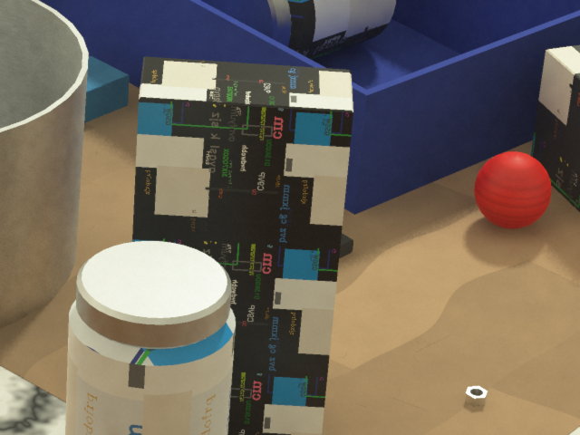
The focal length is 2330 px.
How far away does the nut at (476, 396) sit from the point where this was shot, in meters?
1.15m.
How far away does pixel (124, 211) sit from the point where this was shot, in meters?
1.29m.
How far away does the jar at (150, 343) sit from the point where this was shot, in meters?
0.94m.
